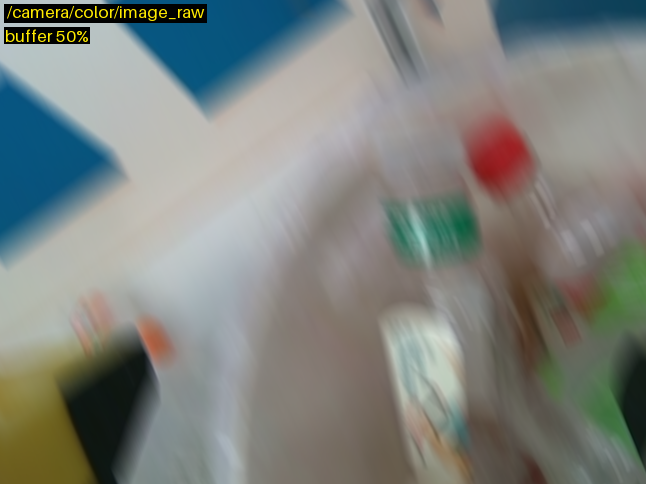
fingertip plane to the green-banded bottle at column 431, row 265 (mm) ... 97
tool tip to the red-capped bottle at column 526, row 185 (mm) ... 159
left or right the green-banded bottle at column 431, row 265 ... right
